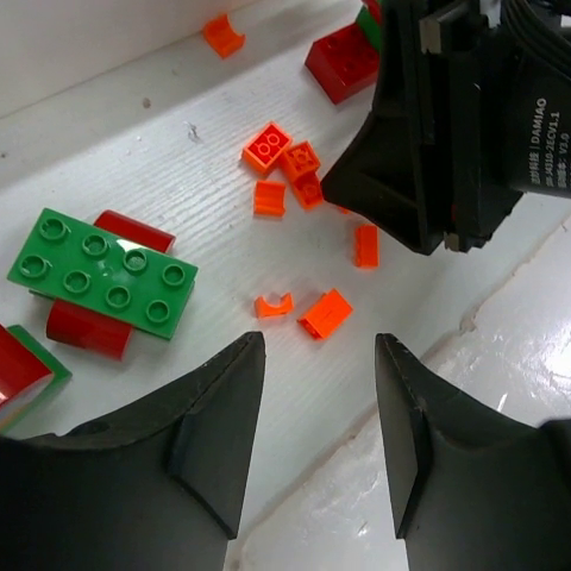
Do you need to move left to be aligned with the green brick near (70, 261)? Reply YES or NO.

YES

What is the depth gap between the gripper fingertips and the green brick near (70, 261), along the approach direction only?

approximately 4.2 centimeters

